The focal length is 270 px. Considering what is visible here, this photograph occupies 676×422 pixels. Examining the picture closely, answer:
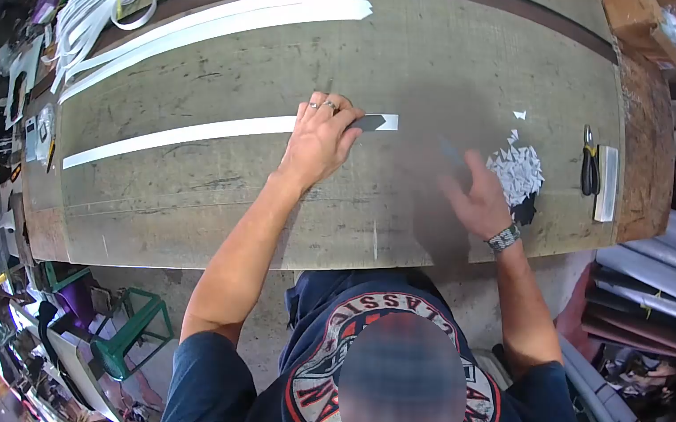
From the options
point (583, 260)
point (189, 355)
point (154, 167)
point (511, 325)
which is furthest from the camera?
point (583, 260)

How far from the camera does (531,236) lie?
45.0 centimetres

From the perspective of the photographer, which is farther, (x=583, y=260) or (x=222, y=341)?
(x=583, y=260)

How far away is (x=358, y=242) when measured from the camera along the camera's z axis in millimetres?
453

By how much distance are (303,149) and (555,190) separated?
0.498 meters

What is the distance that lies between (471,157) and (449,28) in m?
0.262

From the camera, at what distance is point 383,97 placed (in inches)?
15.98

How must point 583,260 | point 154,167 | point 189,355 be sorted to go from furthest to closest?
point 583,260 → point 154,167 → point 189,355

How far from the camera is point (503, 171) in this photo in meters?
0.418

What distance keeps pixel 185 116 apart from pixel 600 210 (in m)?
0.889

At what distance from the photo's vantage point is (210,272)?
308mm

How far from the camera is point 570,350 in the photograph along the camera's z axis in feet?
3.709

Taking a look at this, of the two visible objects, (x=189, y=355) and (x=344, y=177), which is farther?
(x=344, y=177)

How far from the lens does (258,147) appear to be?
0.418 meters

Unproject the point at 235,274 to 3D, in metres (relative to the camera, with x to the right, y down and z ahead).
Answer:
(-0.129, 0.078, 0.317)

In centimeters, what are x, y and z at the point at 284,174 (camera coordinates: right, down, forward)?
(-7.3, -5.0, 36.2)

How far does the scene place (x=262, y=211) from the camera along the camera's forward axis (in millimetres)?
339

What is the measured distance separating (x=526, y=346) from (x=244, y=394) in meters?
0.371

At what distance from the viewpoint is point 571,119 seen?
1.304ft

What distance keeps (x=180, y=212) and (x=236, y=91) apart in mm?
234

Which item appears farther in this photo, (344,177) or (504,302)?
(344,177)

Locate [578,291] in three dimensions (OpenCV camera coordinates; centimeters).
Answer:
(177.7, 57.7, 136.2)

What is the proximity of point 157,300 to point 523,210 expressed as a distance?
1.840 m
